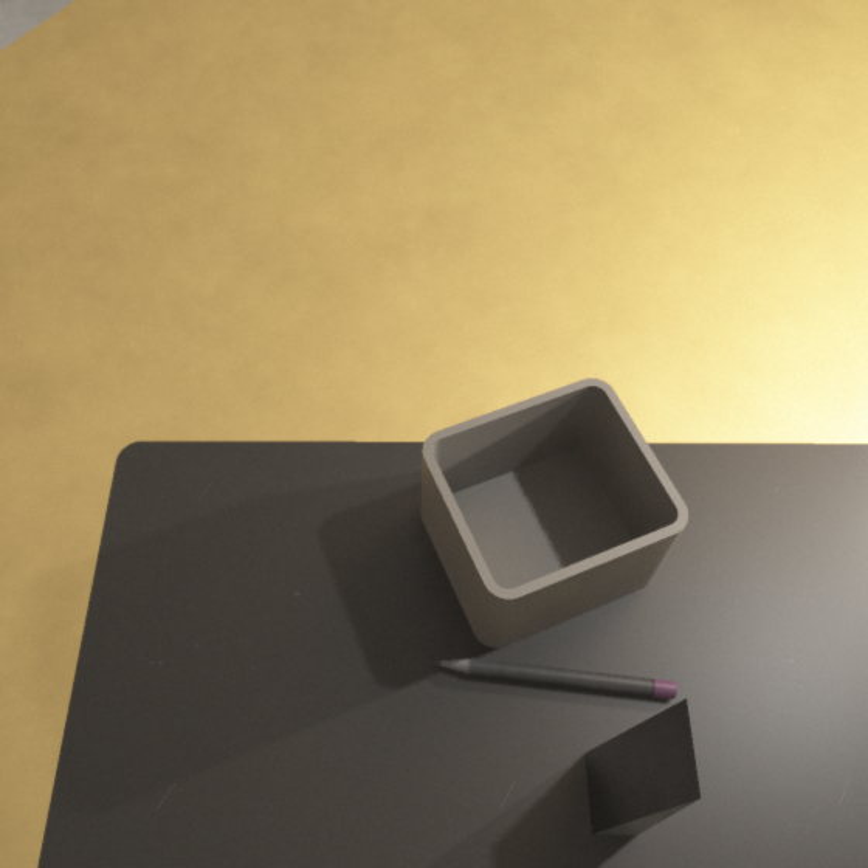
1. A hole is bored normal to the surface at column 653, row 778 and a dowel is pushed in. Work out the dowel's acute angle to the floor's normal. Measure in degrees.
78
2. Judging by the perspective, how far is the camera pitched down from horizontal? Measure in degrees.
59
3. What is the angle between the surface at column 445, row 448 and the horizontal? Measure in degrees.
90
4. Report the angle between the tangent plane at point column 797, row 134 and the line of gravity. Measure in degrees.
90
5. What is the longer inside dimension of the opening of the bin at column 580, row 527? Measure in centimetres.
11.0
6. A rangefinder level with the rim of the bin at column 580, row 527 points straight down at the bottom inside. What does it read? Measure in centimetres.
7.7
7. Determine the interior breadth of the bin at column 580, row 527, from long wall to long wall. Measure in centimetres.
9.6
